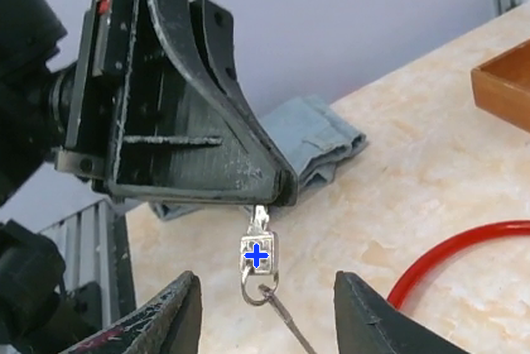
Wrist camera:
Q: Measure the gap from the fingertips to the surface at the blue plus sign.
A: About 3.6 centimeters.
